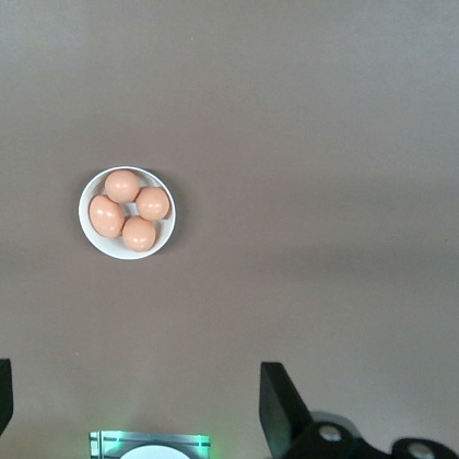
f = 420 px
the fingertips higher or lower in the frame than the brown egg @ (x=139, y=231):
lower
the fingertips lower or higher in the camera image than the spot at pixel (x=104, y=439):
higher
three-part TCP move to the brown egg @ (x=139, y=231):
0.02 m to the left, 0.00 m up and 0.36 m forward
